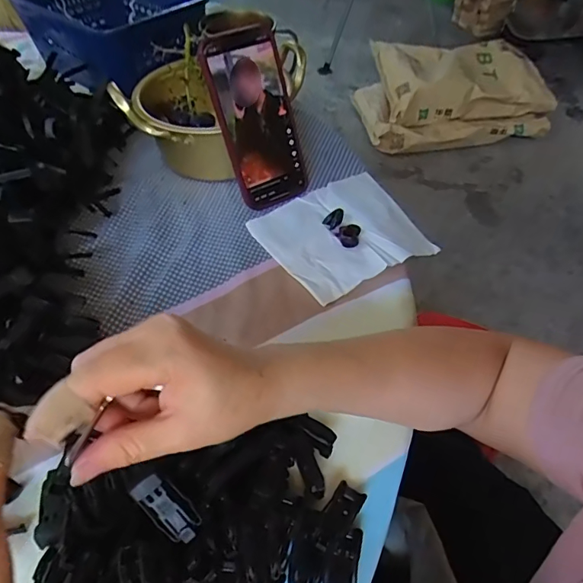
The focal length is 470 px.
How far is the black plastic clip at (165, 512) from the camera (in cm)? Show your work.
Edge pixels: (140, 480), (196, 536)
True span across the line of sight ≈ 4.5 cm
Span in pixels = √((196 − 140)² + (536 − 480)²) = 79 px
Depth = focal length × true span / span in pixels = 470 × 4.5 / 79 = 26.8 cm
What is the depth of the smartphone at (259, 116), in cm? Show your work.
Edge pixels: (230, 31), (277, 204)
True span across the line of sight ≈ 17.9 cm
Span in pixels = √((277 − 230)² + (204 − 31)²) = 179 px
Depth = focal length × true span / span in pixels = 470 × 17.9 / 179 = 47.0 cm
